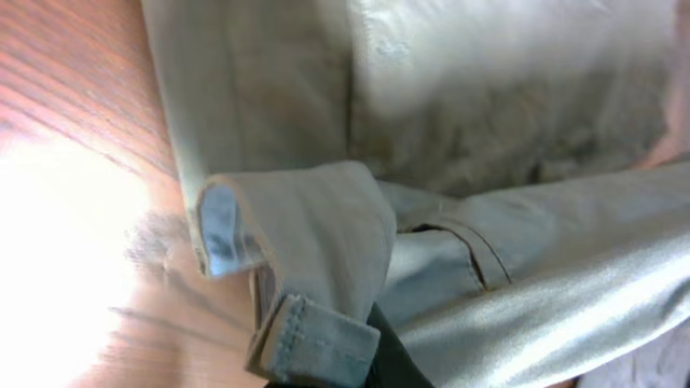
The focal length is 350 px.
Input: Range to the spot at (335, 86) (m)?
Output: about 0.23 metres
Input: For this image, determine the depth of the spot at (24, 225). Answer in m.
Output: about 0.17 metres
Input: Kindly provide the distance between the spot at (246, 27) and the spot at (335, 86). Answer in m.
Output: about 0.07 metres
